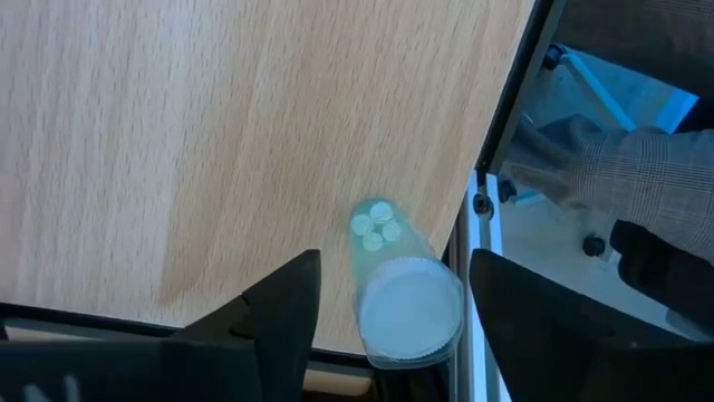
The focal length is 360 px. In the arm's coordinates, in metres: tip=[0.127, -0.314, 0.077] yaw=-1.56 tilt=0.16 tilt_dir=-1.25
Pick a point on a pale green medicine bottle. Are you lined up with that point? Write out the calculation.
Pale green medicine bottle: at (393, 284)
Going straight down, the gripper lands at: (393, 267)
Gap right in the picture ≈ -0.005 m
Gap up in the picture ≈ 0.004 m
Picture right, in the arm's axes = (cos(yaw), sin(yaw)) = (cos(-1.56), sin(-1.56)) = (0.011, -1.000)
Picture up, in the arm's axes = (-sin(yaw), cos(yaw)) = (1.000, 0.011)
Move = gap right × picture right + gap up × picture up = -0.005 × (0.011, -1.000) + 0.004 × (1.000, 0.011) = (0.004, 0.005) m
New position = tip + move = (0.127, -0.314) + (0.004, 0.005) = (0.131, -0.309) m
Length of the move = √(0.004² + 0.005²) = 0.006 m
Lined up (within 0.02 m)? 0.006 < 0.02, so yes
